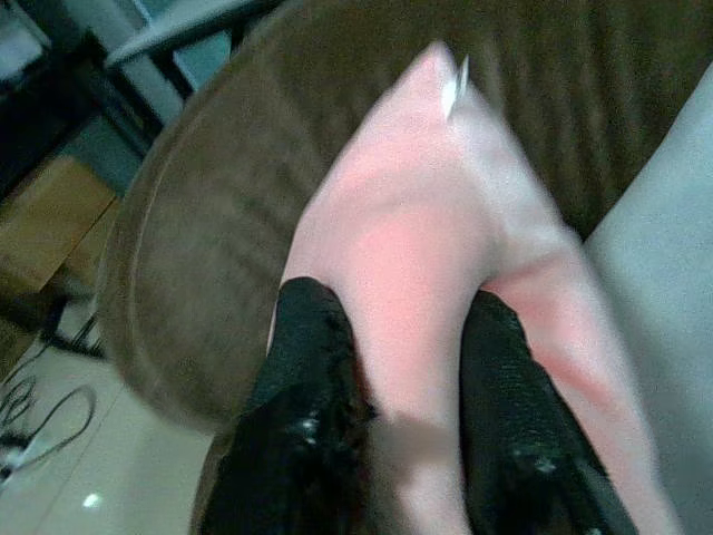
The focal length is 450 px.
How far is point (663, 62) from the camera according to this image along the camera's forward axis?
1.098 feet

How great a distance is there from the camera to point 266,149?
465mm

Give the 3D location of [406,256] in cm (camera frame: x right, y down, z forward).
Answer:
(0.8, -0.1, 7.6)

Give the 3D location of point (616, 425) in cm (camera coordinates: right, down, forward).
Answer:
(5.5, 3.5, 9.7)

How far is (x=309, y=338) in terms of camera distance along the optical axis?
0.067m

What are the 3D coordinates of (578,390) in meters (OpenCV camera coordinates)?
(0.048, 0.028, 0.098)

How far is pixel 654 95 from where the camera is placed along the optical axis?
34.5cm

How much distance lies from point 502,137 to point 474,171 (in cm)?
3.2

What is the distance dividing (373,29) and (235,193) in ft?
0.680

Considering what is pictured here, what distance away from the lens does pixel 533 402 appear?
6.1 centimetres

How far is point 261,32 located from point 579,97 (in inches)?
12.73

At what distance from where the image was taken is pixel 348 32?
431 mm

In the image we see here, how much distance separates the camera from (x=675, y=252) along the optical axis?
227 mm

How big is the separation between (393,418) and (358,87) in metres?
0.418

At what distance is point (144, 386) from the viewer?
0.458 m

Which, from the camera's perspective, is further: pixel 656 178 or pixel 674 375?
pixel 656 178

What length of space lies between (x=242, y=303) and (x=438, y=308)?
1.425 feet

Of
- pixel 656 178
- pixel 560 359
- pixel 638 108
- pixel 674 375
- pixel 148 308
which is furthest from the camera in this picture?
pixel 148 308

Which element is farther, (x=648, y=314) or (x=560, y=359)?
(x=648, y=314)

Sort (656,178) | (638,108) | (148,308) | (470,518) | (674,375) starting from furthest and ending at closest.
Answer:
(148,308)
(638,108)
(656,178)
(674,375)
(470,518)

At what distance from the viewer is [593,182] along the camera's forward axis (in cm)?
39.2

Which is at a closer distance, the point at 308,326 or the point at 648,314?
the point at 308,326

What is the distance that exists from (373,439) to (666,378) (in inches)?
7.94
